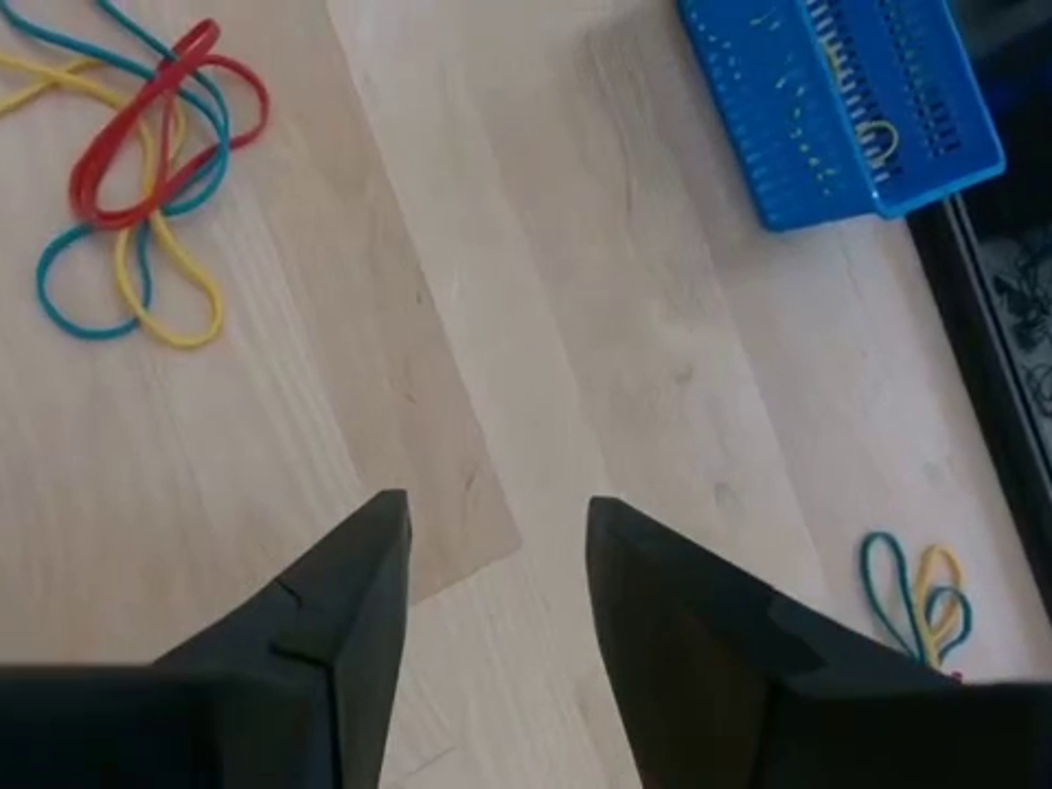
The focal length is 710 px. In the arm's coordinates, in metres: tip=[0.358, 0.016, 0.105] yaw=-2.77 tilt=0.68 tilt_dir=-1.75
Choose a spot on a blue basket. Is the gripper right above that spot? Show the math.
Blue basket: pixel (904, 139)
Spot straight below the gripper: (321, 532)
Gap right in the image ≈ 0.282 m
Gap up in the image ≈ 0.195 m
Image right, in the arm's axes = (cos(yaw), sin(yaw)) = (cos(-2.77), sin(-2.77)) = (-0.932, -0.363)
Image up, in the arm's axes = (-sin(yaw), cos(yaw)) = (0.363, -0.932)
Move = gap right * image right + gap up * image up = 0.282 * (-0.932, -0.363) + 0.195 * (0.363, -0.932) = (-0.192, -0.284) m
Goal = tip + move = (0.358, 0.016) + (-0.192, -0.284) = (0.166, -0.268) m
Length of the move = sqrt((-0.192)^2 + (-0.284)^2) = 0.343 m
Lined up (within 0.02 m)? 0.343 >= 0.02, so no
